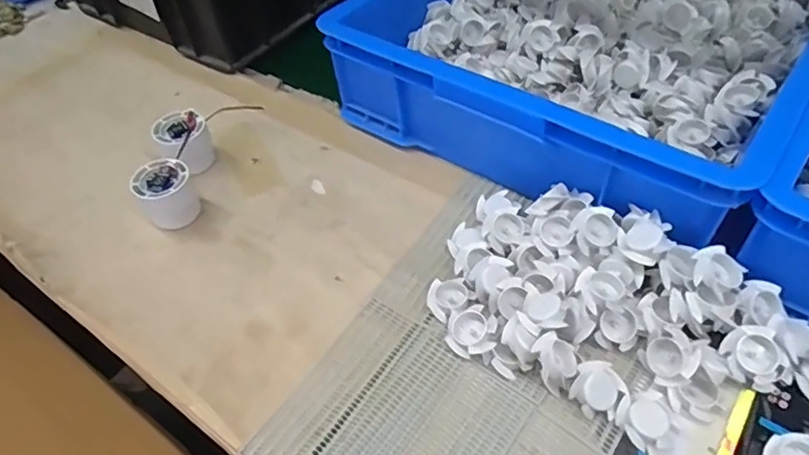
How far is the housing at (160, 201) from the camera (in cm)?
54.1
